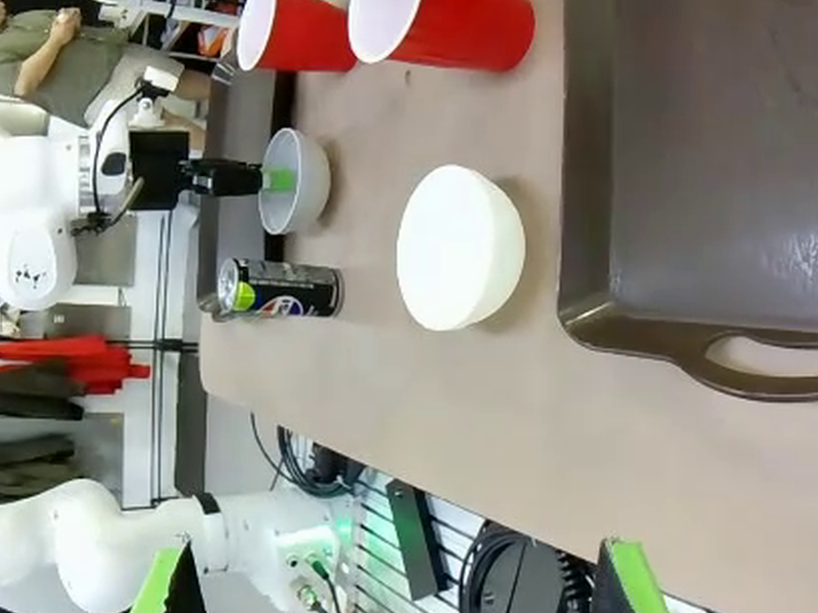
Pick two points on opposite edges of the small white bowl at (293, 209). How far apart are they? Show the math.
Real size ≈ 10.7 cm
Opposite edges: (294, 131), (294, 231)
Apparent size = 231 − 131 = 100 px
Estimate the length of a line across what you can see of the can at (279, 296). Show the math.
Real size ≈ 5.1 cm
Opposite edges: (278, 316), (281, 264)
Apparent size = √((281 − 278)² + (316 − 264)²) = 52 px
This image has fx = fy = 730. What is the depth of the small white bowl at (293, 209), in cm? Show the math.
Distance from the camera = focal length × real size ÷ apparent size = 730 × 10.7 ÷ 100 = 78.1 cm
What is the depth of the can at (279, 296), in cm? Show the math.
Distance from the camera = focal length × real size ÷ apparent size = 730 × 5.1 ÷ 52 = 71.6 cm
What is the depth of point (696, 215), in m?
0.360
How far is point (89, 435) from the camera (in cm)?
377.1
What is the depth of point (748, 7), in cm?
31.9
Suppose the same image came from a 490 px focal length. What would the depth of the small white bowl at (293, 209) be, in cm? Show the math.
Distance from the camera = focal length × real size ÷ apparent size = 490 × 10.7 ÷ 100 = 52.4 cm
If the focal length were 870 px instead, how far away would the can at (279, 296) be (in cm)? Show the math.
Distance from the camera = focal length × real size ÷ apparent size = 870 × 5.1 ÷ 52 = 85.3 cm
